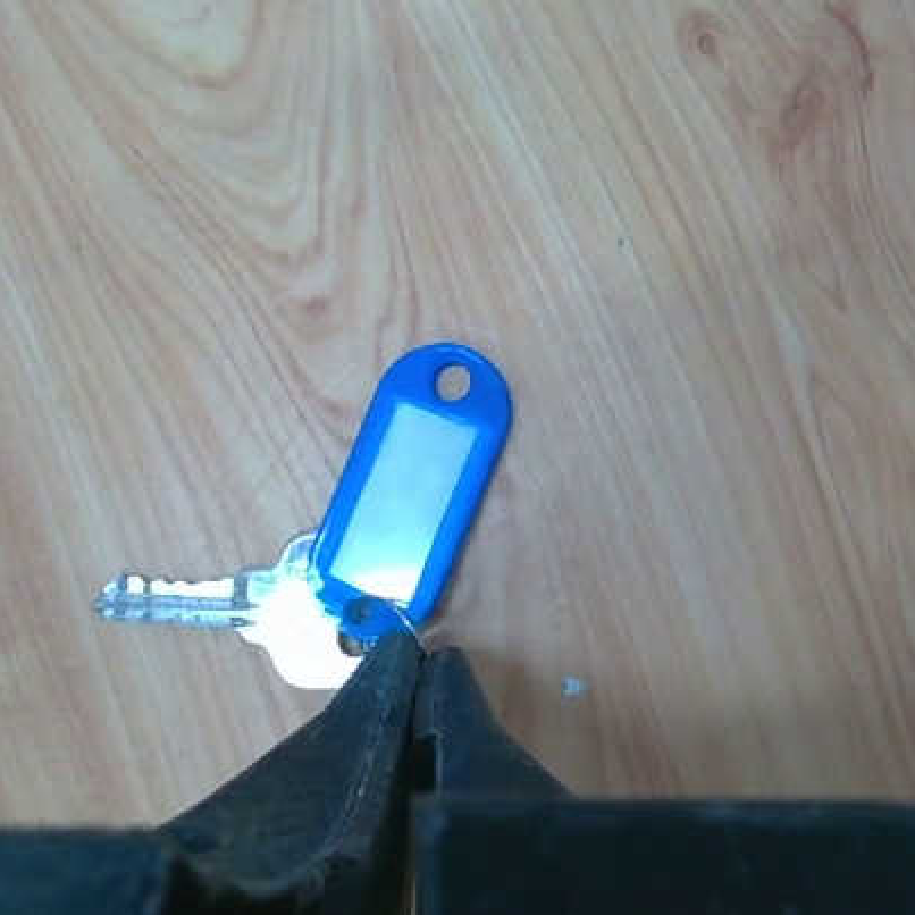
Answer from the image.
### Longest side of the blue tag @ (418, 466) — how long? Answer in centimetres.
5 cm.

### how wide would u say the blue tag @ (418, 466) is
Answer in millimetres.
22 mm.

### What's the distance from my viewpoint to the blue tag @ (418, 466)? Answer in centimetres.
15 cm.

